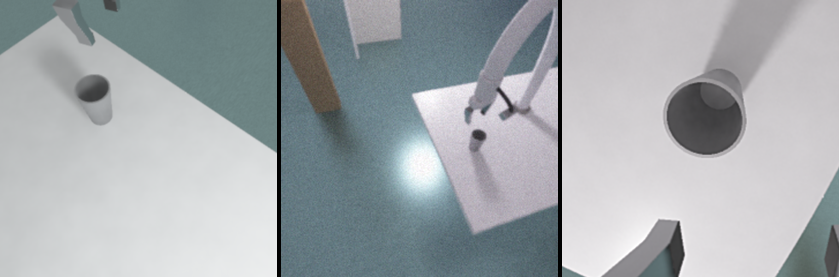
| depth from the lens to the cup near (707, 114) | 29.8 centimeters |
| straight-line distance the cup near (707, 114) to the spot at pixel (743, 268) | 25.4 centimeters |
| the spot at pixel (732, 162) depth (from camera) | 34.0 centimeters |
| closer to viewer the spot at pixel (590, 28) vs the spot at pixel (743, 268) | the spot at pixel (590, 28) |
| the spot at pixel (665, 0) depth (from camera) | 28.0 centimeters |
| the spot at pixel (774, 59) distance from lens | 28.4 centimeters |
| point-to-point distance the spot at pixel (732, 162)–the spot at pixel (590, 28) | 22.8 centimeters |
